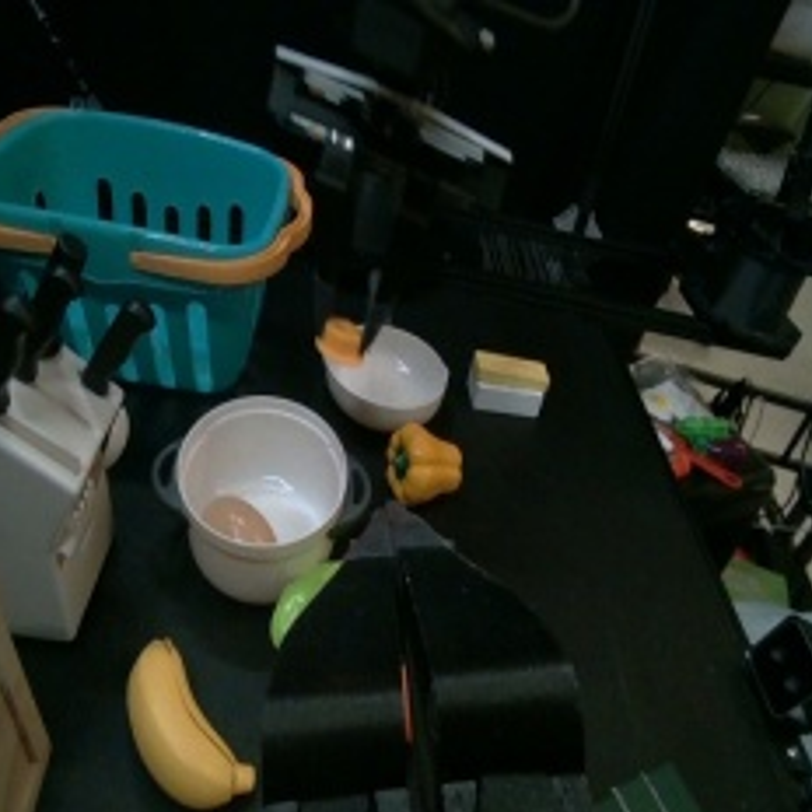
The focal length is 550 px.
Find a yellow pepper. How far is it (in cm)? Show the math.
Pixel: (421, 467)
Opposite edges: (390, 463), (460, 463)
Apparent size = 460 - 390 = 70 px
Actual size ≈ 5.6 cm
Depth = focal length × actual size / apparent size = 550 × 5.6 / 70 = 44.0 cm
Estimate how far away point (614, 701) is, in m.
0.36
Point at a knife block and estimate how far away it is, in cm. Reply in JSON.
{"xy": [29, 484], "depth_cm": 25.3}
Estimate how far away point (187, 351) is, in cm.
42.3
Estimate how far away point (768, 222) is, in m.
0.64
